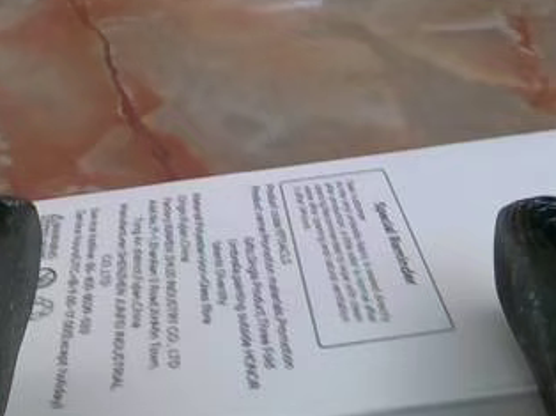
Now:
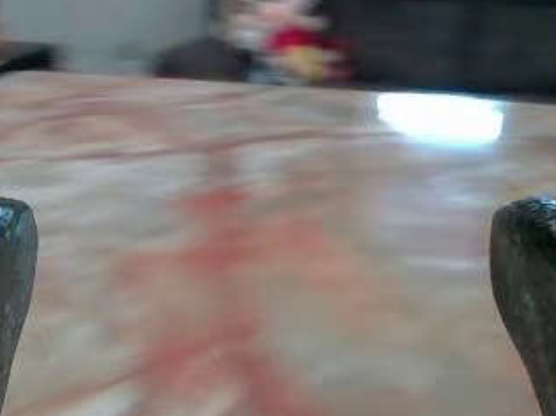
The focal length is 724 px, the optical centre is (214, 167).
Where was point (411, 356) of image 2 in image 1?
[364, 86]
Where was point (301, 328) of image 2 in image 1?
[213, 84]
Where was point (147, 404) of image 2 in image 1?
hidden
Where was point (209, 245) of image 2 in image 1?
[58, 6]
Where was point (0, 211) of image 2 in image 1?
on the gripper
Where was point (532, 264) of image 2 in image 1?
on the gripper
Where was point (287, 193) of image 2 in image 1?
out of view
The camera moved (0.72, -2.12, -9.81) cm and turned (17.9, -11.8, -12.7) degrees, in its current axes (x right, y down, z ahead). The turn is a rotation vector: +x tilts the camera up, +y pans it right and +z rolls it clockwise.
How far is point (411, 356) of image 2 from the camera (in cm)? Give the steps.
In image 1: (364, 86)
Lens distortion: small
Corrected for the turn = (364, 86) rotated by (-17.9, 11.8, 12.7) degrees = (524, 372)
Shift in x = 524 - 411 = 113 px
Pixels from centre = 524 - 214 = 310 px
Depth = (focal length · move right - pixels from centre · move ahead) / shift = (724 · 0.72 - 310 · (-9.81)) / 113 = (521.28 - (-3041.1)) / 113 = 3562.38 / 113 = 31.5 cm
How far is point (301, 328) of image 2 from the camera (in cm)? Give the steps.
In image 1: (213, 84)
Lens distortion: small
Corrected for the turn = (213, 84) rotated by (-17.9, 11.8, 12.7) degrees = (359, 331)
Shift in x = 359 - 301 = 58 px
Pixels from centre = 359 - 214 = 145 px
Depth = (focal length · move right - pixels from centre · move ahead) / shift = (724 · 0.72 - 145 · (-9.81)) / 58 = (521.28 - (-1422.45)) / 58 = 1943.73 / 58 = 33.5 cm
